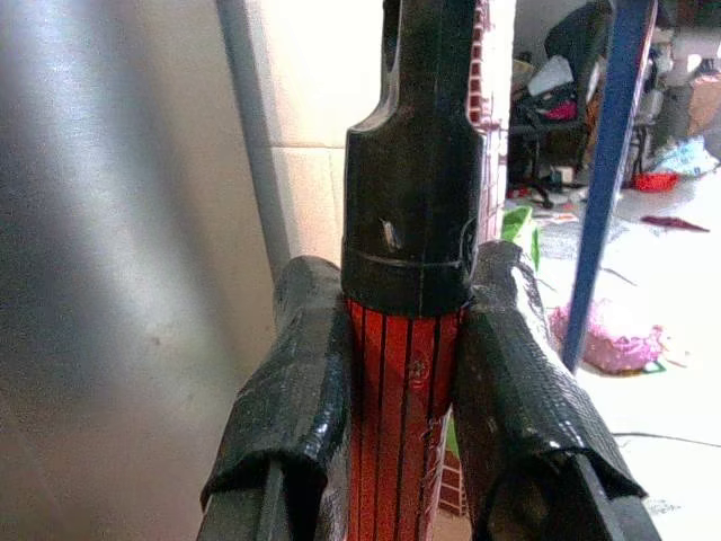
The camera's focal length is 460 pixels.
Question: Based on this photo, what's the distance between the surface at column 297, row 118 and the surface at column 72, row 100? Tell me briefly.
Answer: approx 13.9 in

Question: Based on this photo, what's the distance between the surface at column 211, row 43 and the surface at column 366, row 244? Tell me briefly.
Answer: approx 26.6 in

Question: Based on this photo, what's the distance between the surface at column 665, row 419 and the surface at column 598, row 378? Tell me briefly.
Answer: approx 7.2 in

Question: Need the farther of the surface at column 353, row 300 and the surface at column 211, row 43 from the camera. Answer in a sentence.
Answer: The surface at column 211, row 43 sits farther back.

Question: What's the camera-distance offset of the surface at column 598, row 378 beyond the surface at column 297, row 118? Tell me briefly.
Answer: Around 18.4 in, I think.

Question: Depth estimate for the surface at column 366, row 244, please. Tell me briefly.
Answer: About 2.8 in from the camera.

